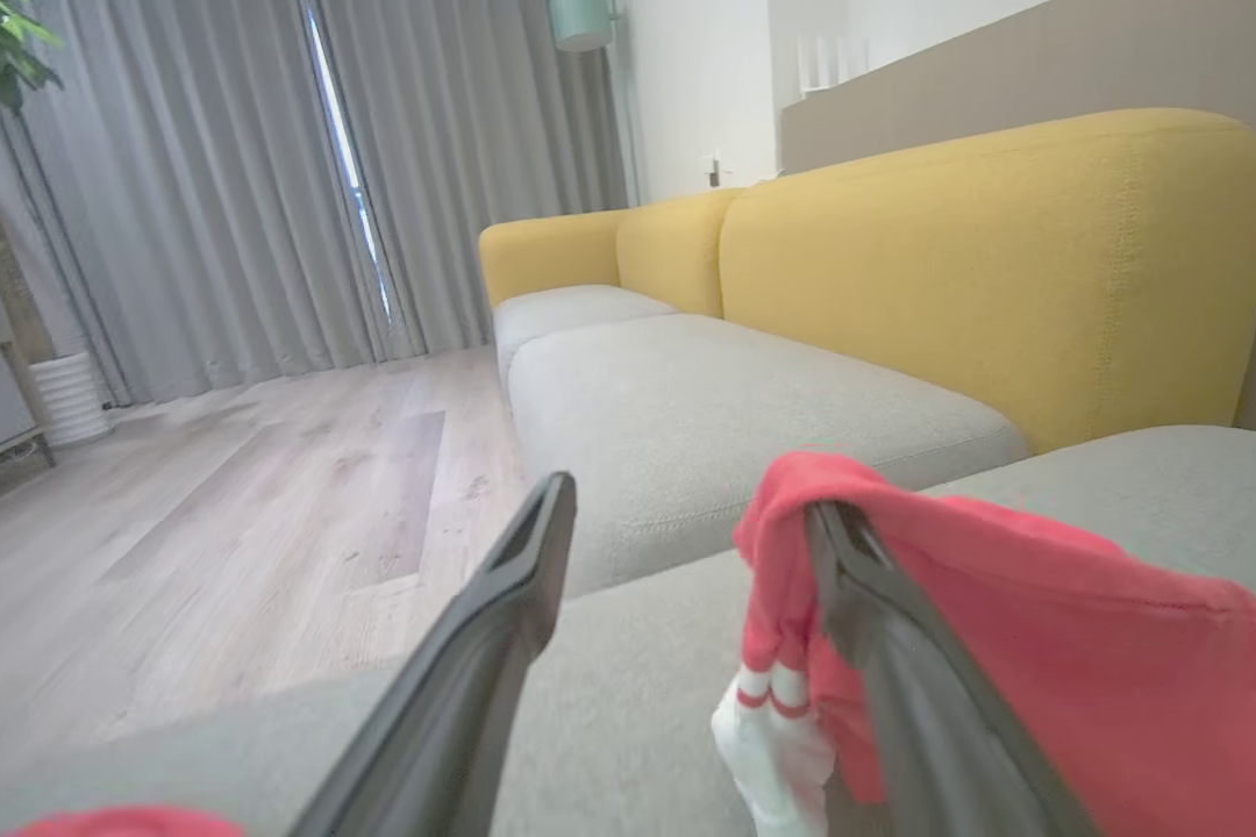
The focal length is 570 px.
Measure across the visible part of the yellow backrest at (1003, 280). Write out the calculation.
Physical size ≈ 42.1 cm
Edge pixels: (983, 136), (1027, 439)
Apparent size = sqrt((1027 - 983)^2 + (439 - 136)^2) = 306 px
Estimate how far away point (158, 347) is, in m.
2.856
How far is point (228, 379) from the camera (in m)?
3.016
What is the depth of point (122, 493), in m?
1.683
